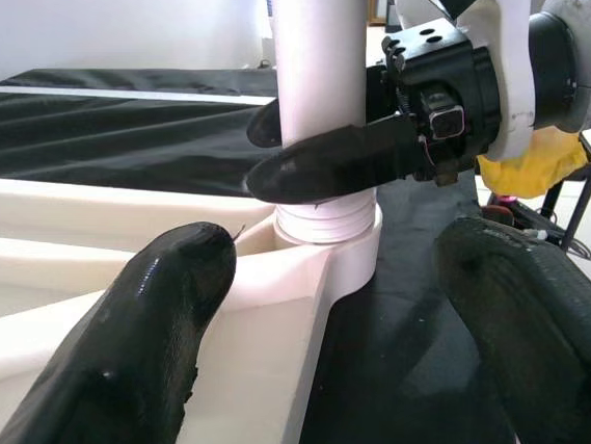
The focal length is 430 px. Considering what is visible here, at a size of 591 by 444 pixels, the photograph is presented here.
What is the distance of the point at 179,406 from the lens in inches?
2.70

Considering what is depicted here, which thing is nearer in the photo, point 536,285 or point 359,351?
point 536,285

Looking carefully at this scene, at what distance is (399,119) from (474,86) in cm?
3.0

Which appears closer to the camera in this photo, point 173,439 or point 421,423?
point 173,439

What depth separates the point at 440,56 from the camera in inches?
6.13

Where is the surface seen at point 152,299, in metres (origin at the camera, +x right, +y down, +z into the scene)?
(-0.023, 0.012, 0.066)

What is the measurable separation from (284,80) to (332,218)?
0.066m

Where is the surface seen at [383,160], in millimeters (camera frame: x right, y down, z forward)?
(36, -25, 168)

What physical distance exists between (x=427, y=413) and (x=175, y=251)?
14.8 cm

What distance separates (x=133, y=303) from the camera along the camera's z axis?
0.064 m

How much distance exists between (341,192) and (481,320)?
0.342 feet

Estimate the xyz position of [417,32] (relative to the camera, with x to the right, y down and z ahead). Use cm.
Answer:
(5.3, -8.2, 17.9)

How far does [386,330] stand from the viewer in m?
0.217

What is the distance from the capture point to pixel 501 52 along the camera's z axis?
148mm

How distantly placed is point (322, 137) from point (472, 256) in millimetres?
99

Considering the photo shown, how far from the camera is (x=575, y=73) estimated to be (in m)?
0.160

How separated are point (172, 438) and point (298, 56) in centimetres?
13.8

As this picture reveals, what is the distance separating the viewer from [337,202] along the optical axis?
189mm

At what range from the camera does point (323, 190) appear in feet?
0.570

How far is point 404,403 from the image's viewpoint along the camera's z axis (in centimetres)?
18.3

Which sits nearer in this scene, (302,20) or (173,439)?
(173,439)
